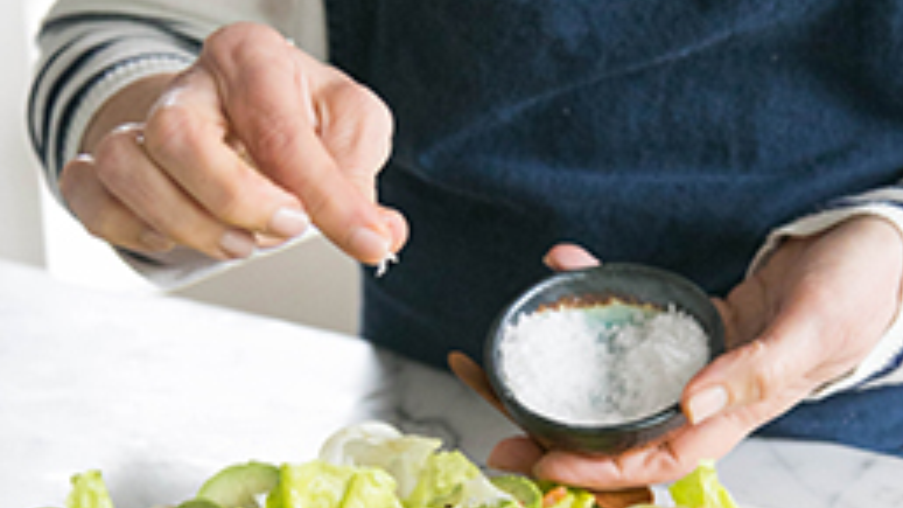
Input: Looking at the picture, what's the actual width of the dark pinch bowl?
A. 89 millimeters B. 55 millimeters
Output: A
